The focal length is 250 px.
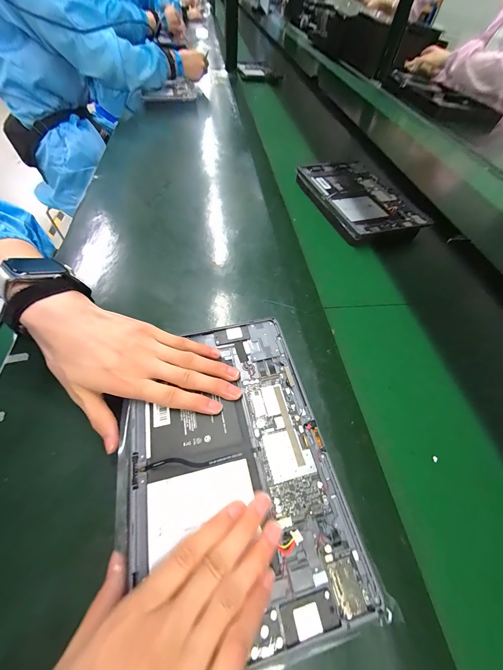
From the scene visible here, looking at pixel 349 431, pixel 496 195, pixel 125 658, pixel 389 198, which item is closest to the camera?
pixel 125 658

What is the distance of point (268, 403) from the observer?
9.63 inches

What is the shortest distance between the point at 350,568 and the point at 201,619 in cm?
10.7

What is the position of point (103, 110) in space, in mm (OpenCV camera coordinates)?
(-557, -843, 939)

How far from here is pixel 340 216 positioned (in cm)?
45.5

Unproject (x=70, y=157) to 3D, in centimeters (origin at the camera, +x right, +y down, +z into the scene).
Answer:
(-59.9, -58.9, 82.9)

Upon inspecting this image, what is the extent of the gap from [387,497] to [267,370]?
0.16 metres

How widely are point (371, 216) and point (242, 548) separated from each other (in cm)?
53.0

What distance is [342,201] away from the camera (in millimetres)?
487

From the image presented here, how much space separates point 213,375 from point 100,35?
3.325ft

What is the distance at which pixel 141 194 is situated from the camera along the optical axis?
3.008ft

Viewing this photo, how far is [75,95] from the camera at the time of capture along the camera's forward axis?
2.597 ft

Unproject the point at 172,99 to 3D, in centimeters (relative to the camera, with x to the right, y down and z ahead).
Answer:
(-25.6, -76.4, 80.9)

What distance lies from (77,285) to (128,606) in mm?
246

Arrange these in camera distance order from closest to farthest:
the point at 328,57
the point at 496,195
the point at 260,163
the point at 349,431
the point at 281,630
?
the point at 281,630, the point at 349,431, the point at 260,163, the point at 496,195, the point at 328,57

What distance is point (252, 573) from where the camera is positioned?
0.536 feet

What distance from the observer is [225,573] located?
16.2 cm

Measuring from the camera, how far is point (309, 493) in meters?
0.20

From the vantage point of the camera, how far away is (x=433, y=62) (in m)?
1.11

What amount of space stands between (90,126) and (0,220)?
871 millimetres

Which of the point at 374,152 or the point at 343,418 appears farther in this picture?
the point at 374,152

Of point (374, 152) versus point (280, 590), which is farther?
point (374, 152)

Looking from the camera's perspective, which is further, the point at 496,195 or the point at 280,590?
the point at 496,195
